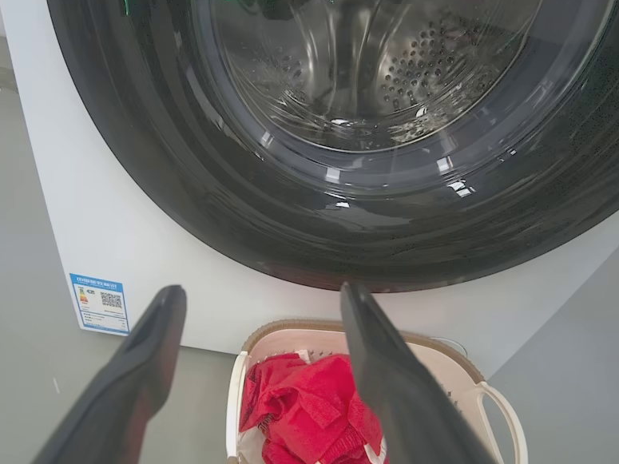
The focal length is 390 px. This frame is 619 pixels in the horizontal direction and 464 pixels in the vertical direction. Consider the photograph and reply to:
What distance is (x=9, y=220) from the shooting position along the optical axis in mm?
623

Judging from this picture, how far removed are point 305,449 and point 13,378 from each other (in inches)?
15.17

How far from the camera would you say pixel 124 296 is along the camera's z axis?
1.522ft

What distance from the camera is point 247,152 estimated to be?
36.6 centimetres

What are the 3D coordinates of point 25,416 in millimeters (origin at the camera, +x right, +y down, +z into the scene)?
(-348, 227, 418)

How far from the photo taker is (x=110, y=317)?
19.11 inches

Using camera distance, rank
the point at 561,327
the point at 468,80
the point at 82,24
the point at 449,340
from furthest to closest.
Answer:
the point at 561,327 → the point at 449,340 → the point at 468,80 → the point at 82,24

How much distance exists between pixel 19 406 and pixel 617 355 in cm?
108.5

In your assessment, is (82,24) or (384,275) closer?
(82,24)

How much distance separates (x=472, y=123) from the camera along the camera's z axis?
38.2cm

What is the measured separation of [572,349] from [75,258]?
0.913 meters

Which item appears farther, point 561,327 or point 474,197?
point 561,327

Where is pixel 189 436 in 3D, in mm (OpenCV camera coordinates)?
(-152, 263, 465)

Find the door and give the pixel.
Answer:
[149,113]

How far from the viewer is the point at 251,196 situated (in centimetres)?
37.9

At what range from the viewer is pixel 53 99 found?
0.313m

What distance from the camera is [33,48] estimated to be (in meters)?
0.289

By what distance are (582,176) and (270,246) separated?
0.285 meters
